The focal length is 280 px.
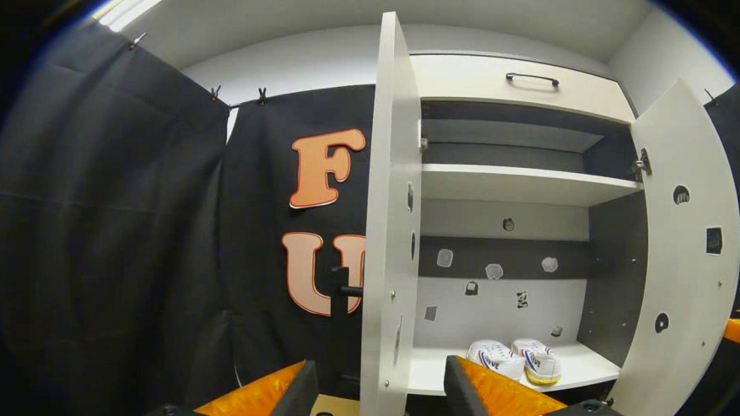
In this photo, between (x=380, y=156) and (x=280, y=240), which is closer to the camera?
(x=380, y=156)

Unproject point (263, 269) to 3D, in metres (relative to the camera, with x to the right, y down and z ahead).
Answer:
(-0.386, 0.242, 0.895)

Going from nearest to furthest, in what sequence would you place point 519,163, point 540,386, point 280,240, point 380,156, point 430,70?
point 380,156, point 540,386, point 430,70, point 519,163, point 280,240

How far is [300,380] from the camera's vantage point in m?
0.110

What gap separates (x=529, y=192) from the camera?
22.01 inches

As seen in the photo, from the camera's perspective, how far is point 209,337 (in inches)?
29.79

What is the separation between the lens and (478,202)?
679 millimetres

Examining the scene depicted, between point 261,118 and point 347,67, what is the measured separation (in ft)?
1.632

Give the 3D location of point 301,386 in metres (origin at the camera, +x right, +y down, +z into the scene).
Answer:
(-0.036, 0.101, 0.105)

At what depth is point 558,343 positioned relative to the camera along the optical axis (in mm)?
530

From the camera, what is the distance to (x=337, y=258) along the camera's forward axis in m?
0.855

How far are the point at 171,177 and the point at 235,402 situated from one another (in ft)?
3.172

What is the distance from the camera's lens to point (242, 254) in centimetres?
91.5

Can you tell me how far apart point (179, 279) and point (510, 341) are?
42.55 inches

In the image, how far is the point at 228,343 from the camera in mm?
802

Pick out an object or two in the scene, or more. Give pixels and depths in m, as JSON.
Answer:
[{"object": "white shoe cabinet", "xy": [515, 184], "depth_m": 0.515}]

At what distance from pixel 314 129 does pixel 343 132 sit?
0.401 ft
